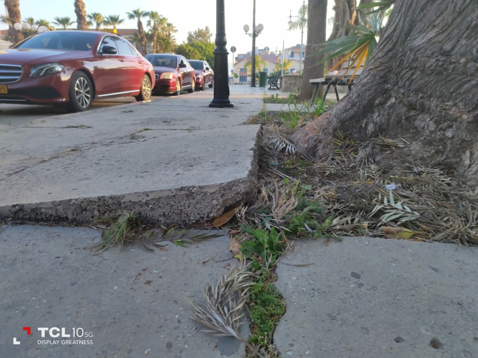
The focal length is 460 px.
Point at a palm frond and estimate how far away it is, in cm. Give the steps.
Position in the image: (350, 48)
Edge pixels: (319, 62), (377, 35)
Apparent span = √((377 - 319)² + (62 - 35)²) = 64 px
Actual span ≈ 63.0 cm
Distance = focal length · actual span / apparent span = 460 · 63.0 / 64 = 452.8 cm
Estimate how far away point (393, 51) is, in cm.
362.2
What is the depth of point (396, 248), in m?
2.92
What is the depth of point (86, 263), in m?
2.85
